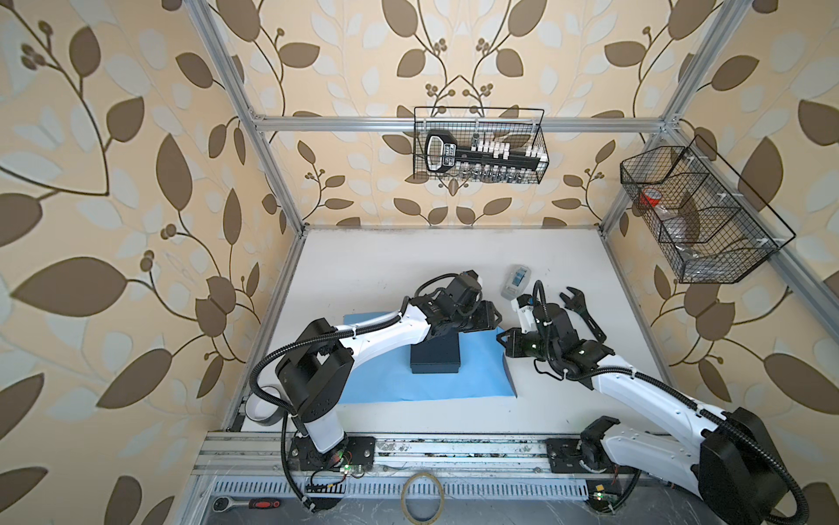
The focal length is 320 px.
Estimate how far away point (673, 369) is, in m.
0.930
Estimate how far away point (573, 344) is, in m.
0.651
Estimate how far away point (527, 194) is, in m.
1.145
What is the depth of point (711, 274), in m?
0.671
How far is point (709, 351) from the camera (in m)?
0.806
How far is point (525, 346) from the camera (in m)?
0.730
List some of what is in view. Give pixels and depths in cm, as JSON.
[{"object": "dark blue gift box", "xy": [442, 355], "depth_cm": 84.2}, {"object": "black adjustable wrench", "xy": [577, 302], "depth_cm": 100.4}, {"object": "grey tape dispenser", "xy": [517, 277], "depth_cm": 102.1}]
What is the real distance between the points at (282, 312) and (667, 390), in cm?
98.4
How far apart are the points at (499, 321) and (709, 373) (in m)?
0.542
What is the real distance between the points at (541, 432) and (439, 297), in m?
0.440
